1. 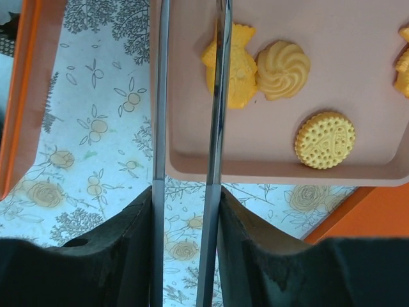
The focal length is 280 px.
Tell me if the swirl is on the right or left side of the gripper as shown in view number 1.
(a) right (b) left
a
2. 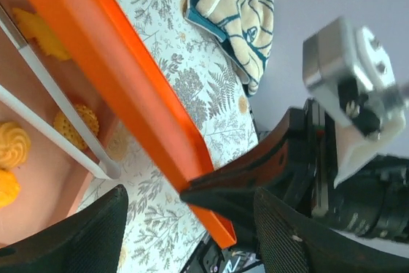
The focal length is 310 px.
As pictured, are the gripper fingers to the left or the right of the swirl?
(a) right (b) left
a
